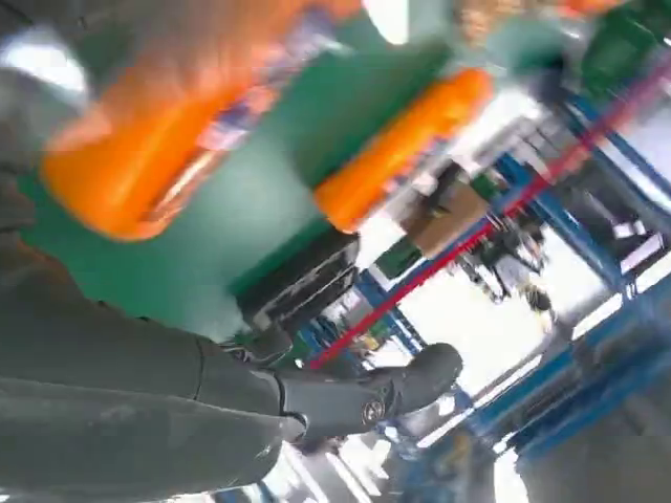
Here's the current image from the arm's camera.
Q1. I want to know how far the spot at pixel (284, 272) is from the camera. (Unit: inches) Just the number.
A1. 31.2

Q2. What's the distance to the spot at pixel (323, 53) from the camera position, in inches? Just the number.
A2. 15.0

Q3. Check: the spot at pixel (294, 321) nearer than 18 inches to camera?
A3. Nope.

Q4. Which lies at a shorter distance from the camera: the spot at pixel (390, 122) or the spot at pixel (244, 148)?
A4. spot at pixel (244, 148)

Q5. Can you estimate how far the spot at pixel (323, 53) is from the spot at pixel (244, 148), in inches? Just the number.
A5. 4.3

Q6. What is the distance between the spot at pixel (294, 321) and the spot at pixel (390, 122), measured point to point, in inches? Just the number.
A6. 24.5

